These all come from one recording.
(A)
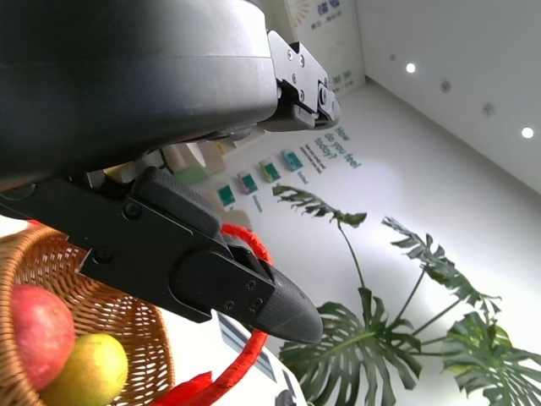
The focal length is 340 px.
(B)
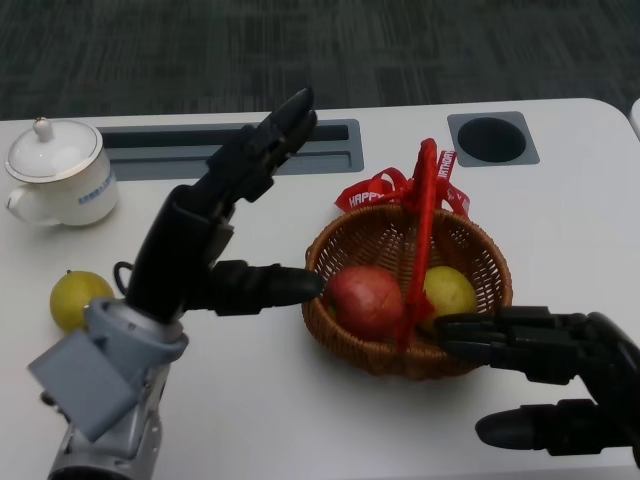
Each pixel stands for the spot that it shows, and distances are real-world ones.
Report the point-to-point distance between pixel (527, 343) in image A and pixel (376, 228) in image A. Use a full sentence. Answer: Measured in 3D, the distance from pixel (527, 343) in image A to pixel (376, 228) in image A is 1.25 meters.
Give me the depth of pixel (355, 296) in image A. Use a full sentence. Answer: From where the picture was taken, pixel (355, 296) in image A is about 2.58 meters away.
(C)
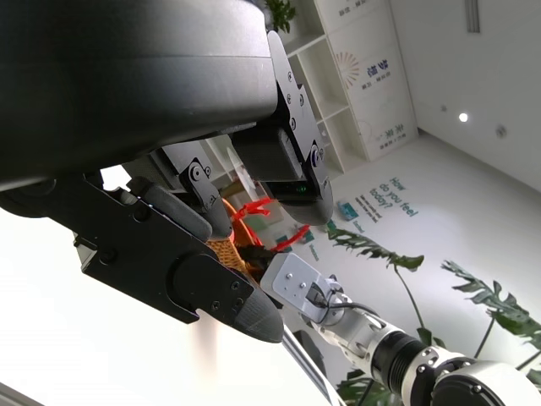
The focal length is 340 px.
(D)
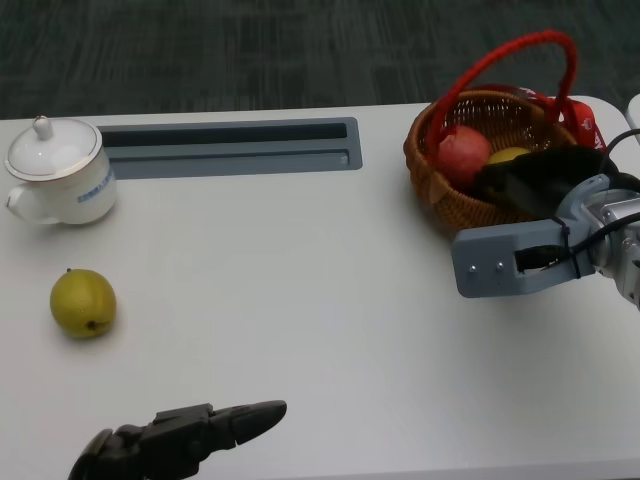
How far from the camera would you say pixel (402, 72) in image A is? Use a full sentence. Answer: From where the picture was taken, pixel (402, 72) in image A is about 3.31 meters away.
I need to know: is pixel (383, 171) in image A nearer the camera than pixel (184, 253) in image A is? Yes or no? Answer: no
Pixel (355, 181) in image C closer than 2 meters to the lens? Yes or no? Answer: no
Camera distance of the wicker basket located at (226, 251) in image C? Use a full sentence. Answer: The wicker basket located at (226, 251) in image C lies at roughly 0.52 meters from the camera.
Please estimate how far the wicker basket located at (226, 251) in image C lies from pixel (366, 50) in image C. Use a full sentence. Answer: Pixel (366, 50) in image C lies at a distance from the wicker basket located at (226, 251) in image C of about 3.63 meters.
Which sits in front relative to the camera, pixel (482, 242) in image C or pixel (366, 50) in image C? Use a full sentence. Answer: Weighing pixel (482, 242) in image C against pixel (366, 50) in image C for camera distance, the nearer is pixel (482, 242) in image C.
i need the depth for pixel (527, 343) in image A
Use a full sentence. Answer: In camera coordinates, pixel (527, 343) in image A has a depth of 2.04 meters.
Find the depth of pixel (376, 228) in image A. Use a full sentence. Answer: The range from the camera to pixel (376, 228) in image A is 2.86 meters.
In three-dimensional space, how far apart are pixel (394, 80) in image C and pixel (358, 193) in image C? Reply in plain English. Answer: Straight-line distance, pixel (394, 80) in image C to pixel (358, 193) in image C: 1.33 meters.
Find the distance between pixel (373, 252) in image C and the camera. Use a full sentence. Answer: The distance from the camera to pixel (373, 252) in image C is 2.05 meters.
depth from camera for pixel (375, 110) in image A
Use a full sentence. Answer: The range from the camera to pixel (375, 110) in image A is 3.69 meters.
